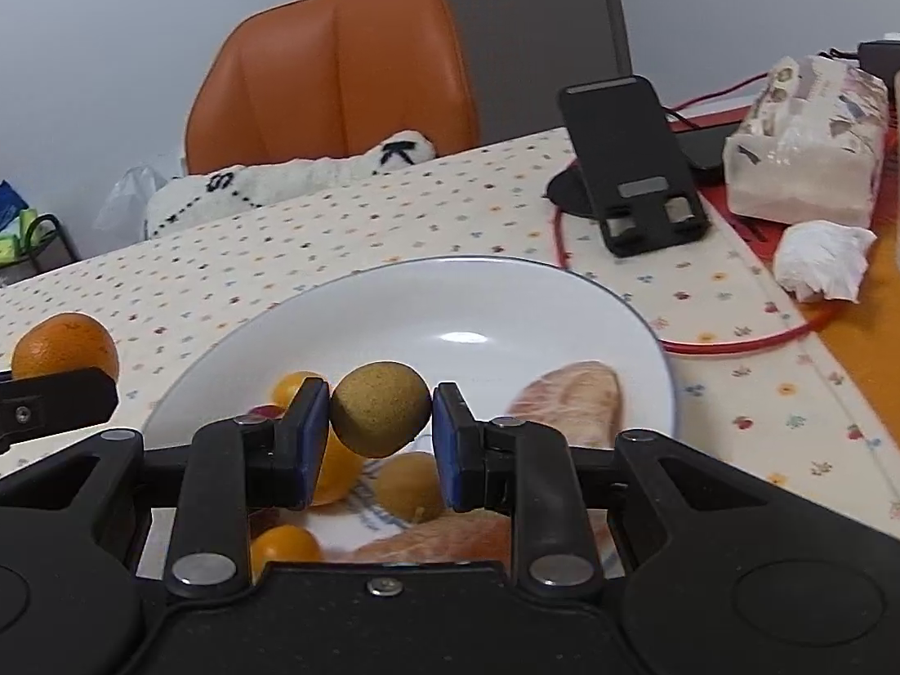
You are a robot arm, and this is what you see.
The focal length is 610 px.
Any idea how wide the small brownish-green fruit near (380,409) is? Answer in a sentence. Edge to edge, the small brownish-green fruit near (380,409) spans 2 centimeters.
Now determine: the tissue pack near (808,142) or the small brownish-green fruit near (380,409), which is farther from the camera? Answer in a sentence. Ranking the tissue pack near (808,142) and the small brownish-green fruit near (380,409) by depth, the farther comes out as the tissue pack.
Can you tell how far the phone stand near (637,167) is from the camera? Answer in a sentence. The scene depth at the phone stand near (637,167) is 34 centimeters.
